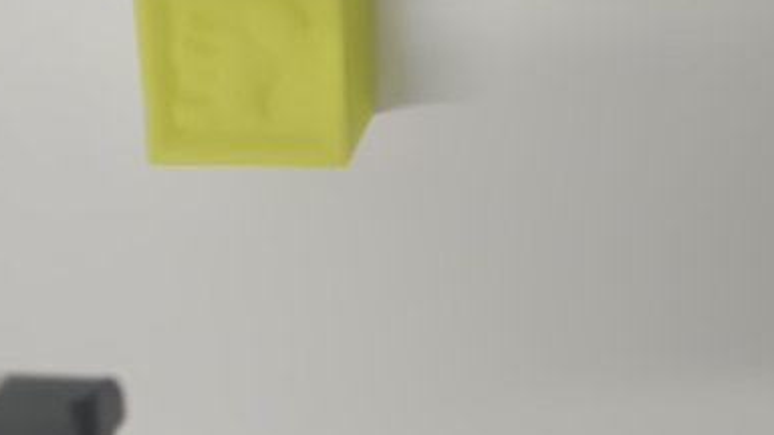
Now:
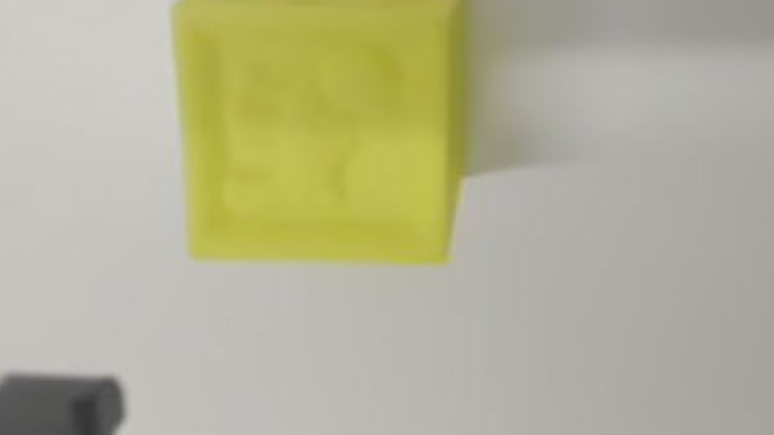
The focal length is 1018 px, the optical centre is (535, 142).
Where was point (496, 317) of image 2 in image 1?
[407, 226]
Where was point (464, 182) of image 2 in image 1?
[379, 113]
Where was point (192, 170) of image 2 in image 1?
[150, 96]
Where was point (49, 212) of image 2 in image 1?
[42, 144]
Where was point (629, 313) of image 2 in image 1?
[515, 221]
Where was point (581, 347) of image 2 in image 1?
[477, 250]
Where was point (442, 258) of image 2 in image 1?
[345, 162]
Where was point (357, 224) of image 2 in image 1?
[279, 137]
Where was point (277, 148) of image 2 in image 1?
[215, 78]
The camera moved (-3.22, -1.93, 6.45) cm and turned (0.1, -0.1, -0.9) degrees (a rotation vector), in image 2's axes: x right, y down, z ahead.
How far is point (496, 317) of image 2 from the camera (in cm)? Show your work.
Same point in image 1: (407, 226)
Lens distortion: small
Without the rotation = (407, 226) rotated by (-0.1, 0.1, 0.9) degrees = (407, 226)
Parallax in y = 226 - 317 = -91 px
Pixels from centre = 226 - 142 = 84 px
Depth = (focal length * move down - pixels from centre * move ahead) / parallax = (1018 * (-1.93) - 84 * 6.45) / (-91) = (-1964.74 - 541.8) / (-91) = -2506.54 / (-91) = 27.5 cm
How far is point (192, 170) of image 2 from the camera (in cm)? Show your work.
Same point in image 1: (150, 96)
Lens distortion: small
Without the rotation = (150, 96) rotated by (-0.1, 0.1, 0.9) degrees = (153, 92)
Parallax in y = 92 - 170 = -78 px
Pixels from centre = 92 - 142 = -50 px
Depth = (focal length * move down - pixels from centre * move ahead) / parallax = (1018 * (-1.93) - (-50) * 6.45) / (-78) = (-1964.74 - (-322.5)) / (-78) = -1642.24 / (-78) = 21.1 cm
